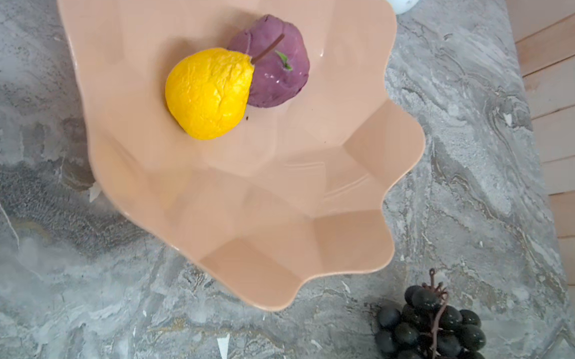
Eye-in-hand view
viewer distance to the spot at column 237, row 160 (meters):
0.26
the spot at column 478, row 214 depth from viewpoint (meters):
0.46
depth reading for the spot at column 76, row 356 (meters):
0.17
the spot at column 21, row 334 depth (meters):
0.15
